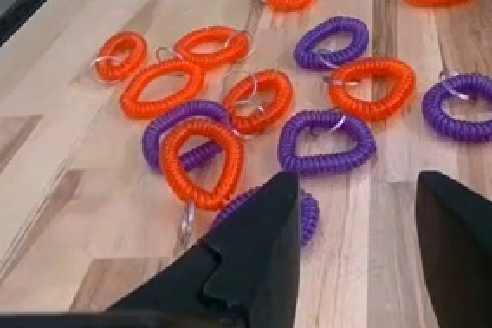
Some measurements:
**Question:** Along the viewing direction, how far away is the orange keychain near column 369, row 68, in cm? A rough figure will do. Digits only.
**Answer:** 35

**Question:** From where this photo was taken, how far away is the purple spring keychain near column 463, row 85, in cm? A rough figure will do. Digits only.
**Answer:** 32

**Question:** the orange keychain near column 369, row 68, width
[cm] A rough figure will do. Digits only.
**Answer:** 5

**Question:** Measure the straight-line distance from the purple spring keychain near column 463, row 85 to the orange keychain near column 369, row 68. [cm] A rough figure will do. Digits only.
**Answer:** 6

